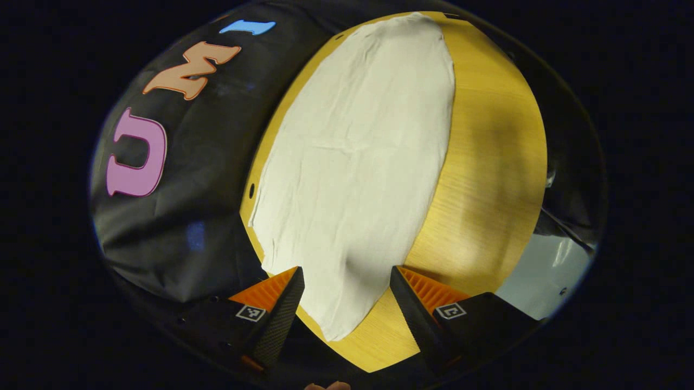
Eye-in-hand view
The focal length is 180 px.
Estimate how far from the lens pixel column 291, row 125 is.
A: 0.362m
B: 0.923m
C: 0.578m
A

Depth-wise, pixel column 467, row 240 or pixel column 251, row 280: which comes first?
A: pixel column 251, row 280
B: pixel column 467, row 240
B

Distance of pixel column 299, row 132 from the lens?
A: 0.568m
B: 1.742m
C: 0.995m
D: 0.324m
D

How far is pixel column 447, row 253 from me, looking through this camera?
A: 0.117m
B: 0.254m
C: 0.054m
A

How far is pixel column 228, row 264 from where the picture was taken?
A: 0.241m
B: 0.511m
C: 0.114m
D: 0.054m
B

